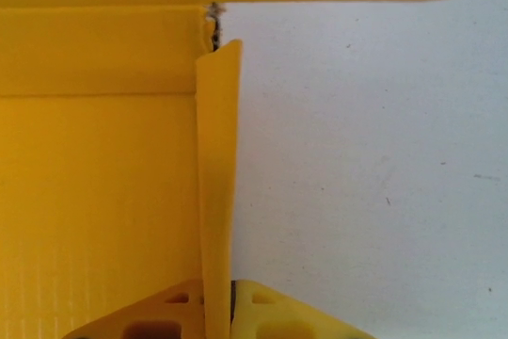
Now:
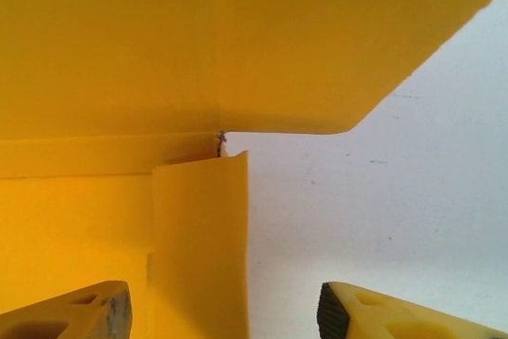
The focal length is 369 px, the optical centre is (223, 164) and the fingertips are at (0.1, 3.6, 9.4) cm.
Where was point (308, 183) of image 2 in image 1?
[381, 201]
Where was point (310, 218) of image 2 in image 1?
[379, 255]
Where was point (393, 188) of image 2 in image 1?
[504, 218]
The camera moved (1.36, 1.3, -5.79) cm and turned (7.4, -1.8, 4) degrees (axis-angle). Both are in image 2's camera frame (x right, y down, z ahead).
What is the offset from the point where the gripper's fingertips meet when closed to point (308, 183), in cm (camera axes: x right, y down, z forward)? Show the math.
Same point in image 1: (381, 201)
Lens distortion: small
With the camera's turn undone = (381, 201) rotated by (-7.4, 1.8, -4) degrees = (402, 239)
Disparity in x = 402 − 308 = 94 px
Pixels from centre = 402 − 223 = 179 px
Depth = (focal length × move right − pixels from centre × move ahead) / disparity = (369 × 1.36 − 179 × (-5.79)) / 94 = (501.84 − (-1036.41)) / 94 = 1538.25 / 94 = 16.4 cm
Right of the camera = (x − centre x) × depth / focal length = (308 − 223) × 16.4 / 369 = 3.8 cm
Down from the camera = (y − centre y) × depth / focal length = (183 − 164) × 16.4 / 369 = 0.8 cm
Offset = (right, down, depth) − fingertips = (3.8, 0.8, 16.4) − (0.1, 3.6, 9.4) = (3.7, -2.8, 7.0) cm
Would the fingertips close on that exact spot? no
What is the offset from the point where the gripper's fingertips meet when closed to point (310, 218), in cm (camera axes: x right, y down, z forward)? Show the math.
Same point in image 1: (379, 255)
Lens distortion: small
With the camera's turn undone = (379, 255) rotated by (-7.4, 1.8, -4) degrees = (408, 297)
Disparity in x = 408 − 310 = 98 px
Pixels from centre = 408 − 223 = 185 px
Depth = (focal length × move right − pixels from centre × move ahead) / disparity = (369 × 1.36 − 185 × (-5.79)) / 98 = (501.84 − (-1071.15)) / 98 = 1572.99 / 98 = 16.1 cm
Right of the camera = (x − centre x) × depth / focal length = (310 − 223) × 16.1 / 369 = 3.8 cm
Down from the camera = (y − centre y) × depth / focal length = (218 − 164) × 16.1 / 369 = 2.4 cm
Offset = (right, down, depth) − fingertips = (3.8, 2.4, 16.1) − (0.1, 3.6, 9.4) = (3.7, -1.2, 6.7) cm
Would the fingertips close on that exact spot? no
